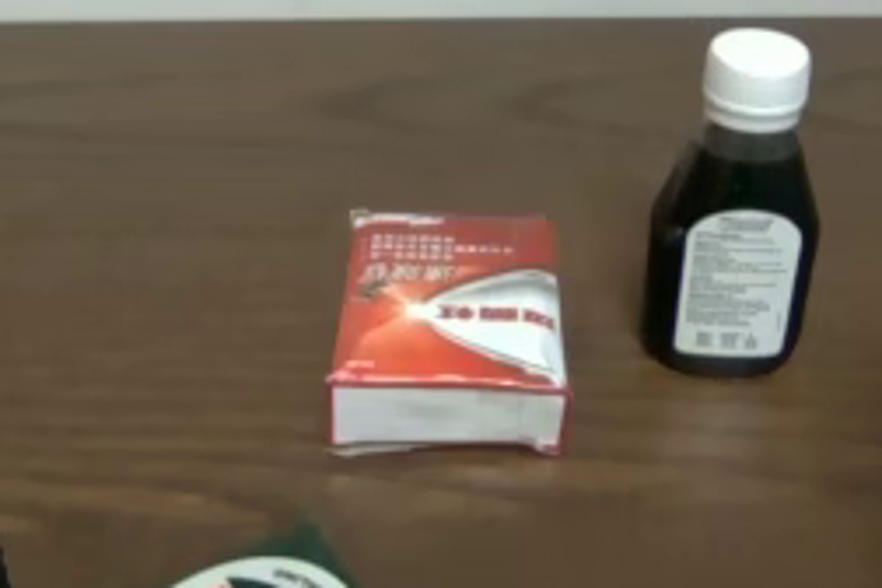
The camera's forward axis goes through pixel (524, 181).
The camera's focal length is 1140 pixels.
Could you estimate the x, y, z coordinates of the small dark bottle relative to the camera? I'd like them in centimeters, and the axes are x right, y down, z forward. (6.2, 1.0, 34.1)
